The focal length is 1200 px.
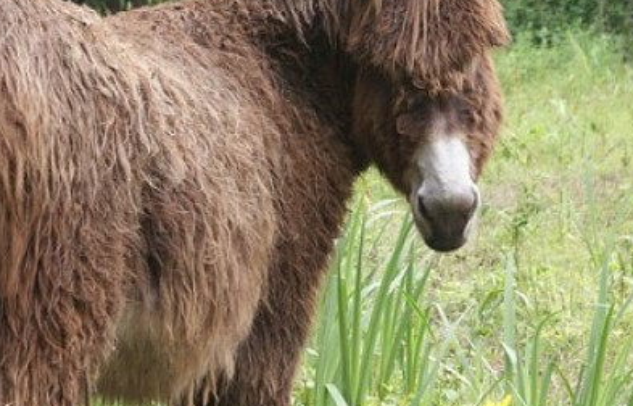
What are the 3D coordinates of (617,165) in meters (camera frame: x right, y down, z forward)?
(2.44, -0.31, 9.84)

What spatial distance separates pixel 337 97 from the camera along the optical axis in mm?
3123

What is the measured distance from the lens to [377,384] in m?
4.29

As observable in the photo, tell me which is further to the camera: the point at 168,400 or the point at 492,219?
the point at 492,219

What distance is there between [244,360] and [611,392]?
1.22 meters

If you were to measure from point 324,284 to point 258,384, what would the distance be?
328 mm

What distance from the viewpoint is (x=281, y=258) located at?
9.71ft

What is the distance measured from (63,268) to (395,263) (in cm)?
174

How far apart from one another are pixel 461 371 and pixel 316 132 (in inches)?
82.7

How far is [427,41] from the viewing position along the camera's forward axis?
2.82 metres

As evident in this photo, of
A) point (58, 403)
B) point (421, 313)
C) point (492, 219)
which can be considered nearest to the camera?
point (58, 403)

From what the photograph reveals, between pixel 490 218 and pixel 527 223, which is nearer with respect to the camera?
pixel 527 223

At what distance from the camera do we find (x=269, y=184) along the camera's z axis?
9.39ft

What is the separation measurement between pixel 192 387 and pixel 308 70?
0.88 metres

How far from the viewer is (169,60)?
9.14 ft

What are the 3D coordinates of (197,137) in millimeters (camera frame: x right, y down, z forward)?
(-258, -141, 2596)

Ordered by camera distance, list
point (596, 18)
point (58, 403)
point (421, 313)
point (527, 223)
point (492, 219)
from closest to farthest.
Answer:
point (58, 403) < point (421, 313) < point (527, 223) < point (492, 219) < point (596, 18)

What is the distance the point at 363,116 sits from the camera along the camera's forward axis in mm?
3005

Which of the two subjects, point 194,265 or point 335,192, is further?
point 335,192

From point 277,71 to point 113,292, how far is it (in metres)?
0.95

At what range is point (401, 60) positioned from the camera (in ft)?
9.30

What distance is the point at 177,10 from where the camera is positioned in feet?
10.2

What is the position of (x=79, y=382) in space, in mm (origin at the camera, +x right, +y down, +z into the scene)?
(-463, 352, 2337)
